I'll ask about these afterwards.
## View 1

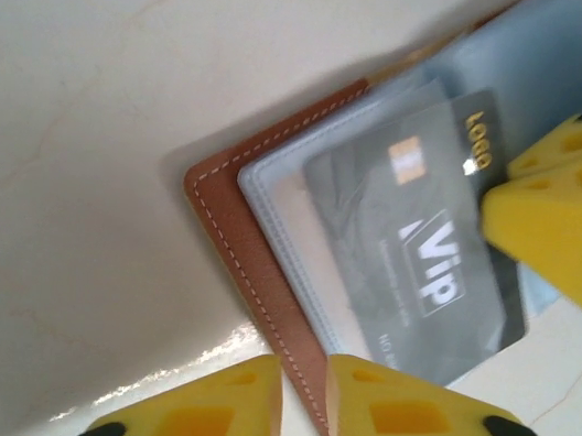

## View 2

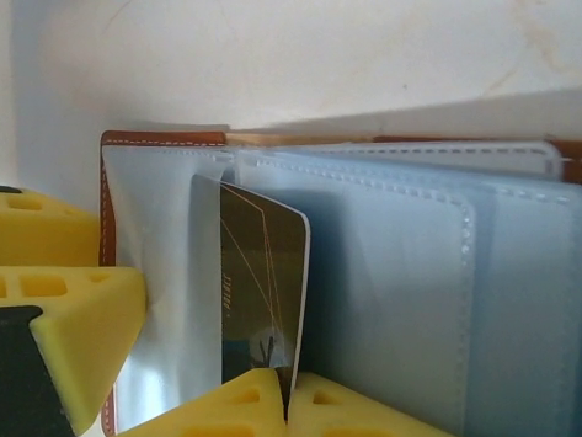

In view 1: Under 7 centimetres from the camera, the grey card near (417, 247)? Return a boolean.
false

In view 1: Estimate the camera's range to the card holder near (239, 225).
11.0 centimetres

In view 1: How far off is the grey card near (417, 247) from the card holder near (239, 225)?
4.9 centimetres

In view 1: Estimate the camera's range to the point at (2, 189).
9.2 centimetres

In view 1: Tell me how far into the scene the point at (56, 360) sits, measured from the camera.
10.1 centimetres

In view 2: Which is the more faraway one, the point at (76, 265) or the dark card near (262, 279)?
the point at (76, 265)

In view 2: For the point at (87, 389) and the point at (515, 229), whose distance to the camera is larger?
the point at (87, 389)

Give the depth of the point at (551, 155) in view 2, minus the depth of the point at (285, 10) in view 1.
-4.5 centimetres

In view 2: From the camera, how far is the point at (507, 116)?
7.1 centimetres

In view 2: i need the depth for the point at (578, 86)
6.4 centimetres

